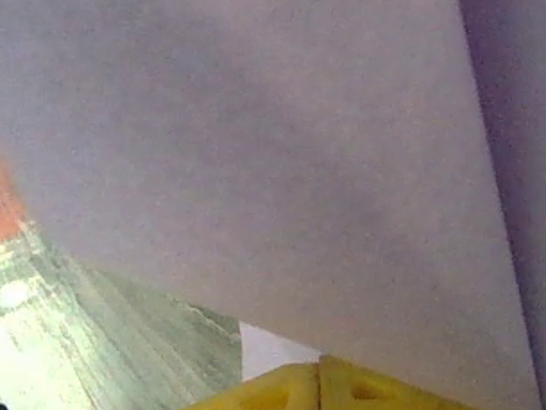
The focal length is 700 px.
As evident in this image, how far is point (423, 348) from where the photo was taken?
7.9 centimetres

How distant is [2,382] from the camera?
1.175ft

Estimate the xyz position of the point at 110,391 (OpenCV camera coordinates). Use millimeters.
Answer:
(-44, 50, 200)

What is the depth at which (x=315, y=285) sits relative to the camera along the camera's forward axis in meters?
0.083

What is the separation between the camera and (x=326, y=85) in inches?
2.73

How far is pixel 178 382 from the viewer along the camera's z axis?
0.154 meters

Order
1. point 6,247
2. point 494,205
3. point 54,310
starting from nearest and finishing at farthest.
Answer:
1. point 494,205
2. point 54,310
3. point 6,247

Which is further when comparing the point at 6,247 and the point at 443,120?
the point at 6,247

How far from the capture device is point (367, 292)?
0.080 meters

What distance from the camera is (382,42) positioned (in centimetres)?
6.6

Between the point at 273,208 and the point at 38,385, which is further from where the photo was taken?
the point at 38,385

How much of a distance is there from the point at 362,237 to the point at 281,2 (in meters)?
0.027

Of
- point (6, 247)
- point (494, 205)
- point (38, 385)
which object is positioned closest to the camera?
point (494, 205)

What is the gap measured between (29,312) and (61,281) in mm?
57

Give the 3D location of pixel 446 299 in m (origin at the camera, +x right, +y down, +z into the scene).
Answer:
(0.018, 0.010, 0.074)

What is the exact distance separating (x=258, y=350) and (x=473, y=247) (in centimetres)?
5.2

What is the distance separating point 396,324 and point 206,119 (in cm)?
3.1

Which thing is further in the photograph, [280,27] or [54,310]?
[54,310]

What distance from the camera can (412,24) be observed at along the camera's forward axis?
2.54 inches

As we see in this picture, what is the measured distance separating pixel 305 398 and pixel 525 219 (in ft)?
0.109

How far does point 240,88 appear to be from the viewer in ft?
0.234

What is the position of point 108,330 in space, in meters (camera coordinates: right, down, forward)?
(-0.042, 0.032, 0.186)
